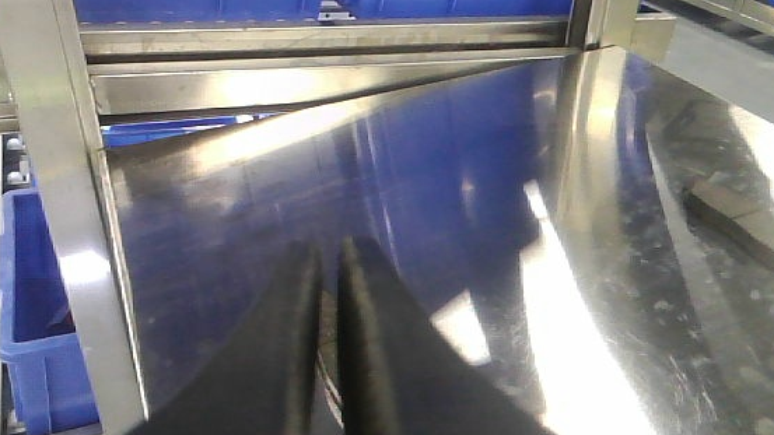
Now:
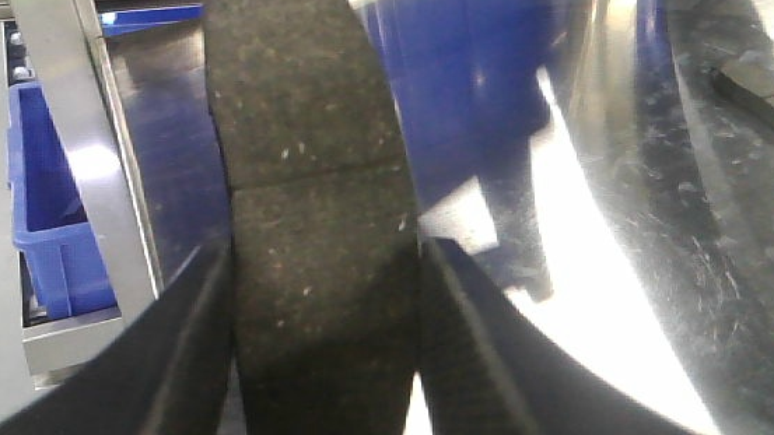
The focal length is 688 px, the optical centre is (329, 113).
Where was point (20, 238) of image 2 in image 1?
[5, 349]
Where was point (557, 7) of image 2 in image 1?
[539, 126]
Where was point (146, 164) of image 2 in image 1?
[138, 277]
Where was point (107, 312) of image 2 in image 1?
[88, 429]
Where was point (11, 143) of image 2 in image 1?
[3, 250]
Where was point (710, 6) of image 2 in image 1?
[679, 128]
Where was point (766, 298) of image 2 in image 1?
[742, 419]
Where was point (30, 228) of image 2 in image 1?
[15, 339]
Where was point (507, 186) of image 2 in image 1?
[492, 303]
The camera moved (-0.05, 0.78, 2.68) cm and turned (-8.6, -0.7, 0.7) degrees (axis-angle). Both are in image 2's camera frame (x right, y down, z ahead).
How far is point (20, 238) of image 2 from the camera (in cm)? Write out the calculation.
Match in image 1: (5, 349)
Lens distortion: small
With the camera's turn undone = (5, 349) rotated by (8.6, 0.7, -0.7) degrees = (30, 241)
Disparity in x = 30 − 20 = 10 px
Pixels from centre = 30 − 329 = -299 px
Depth = (focal length × move right − pixels from centre × move ahead) / disparity = (688 × (-0.05) − (-299) × 2.68) / 10 = (-34.4 − (-801.32)) / 10 = 766.92 / 10 = 76.7 cm
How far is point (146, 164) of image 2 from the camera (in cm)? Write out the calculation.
Match in image 1: (138, 277)
Lens distortion: small
With the camera's turn undone = (138, 277) rotated by (8.6, 0.7, -0.7) degrees = (153, 173)
Disparity in y = 173 − 164 = 9 px, too small to triangulate
Depth by eye ≈ 47.5 cm
